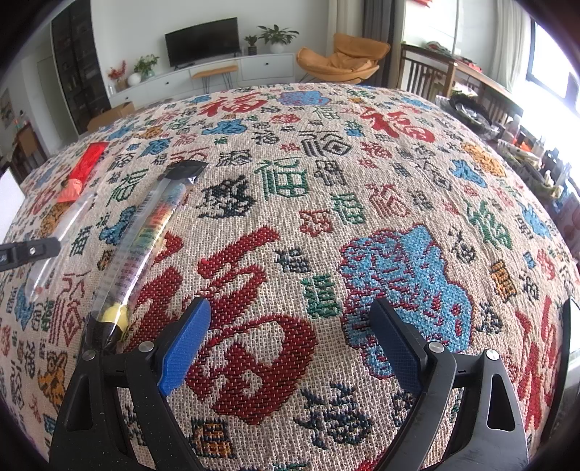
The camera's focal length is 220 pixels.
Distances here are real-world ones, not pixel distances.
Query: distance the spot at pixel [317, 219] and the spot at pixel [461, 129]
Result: They're about 403mm apart.
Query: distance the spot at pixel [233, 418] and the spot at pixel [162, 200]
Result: They're about 157mm apart.
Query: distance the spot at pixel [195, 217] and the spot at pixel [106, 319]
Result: They're about 99mm apart.
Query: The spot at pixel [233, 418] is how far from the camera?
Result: 79mm, roughly.
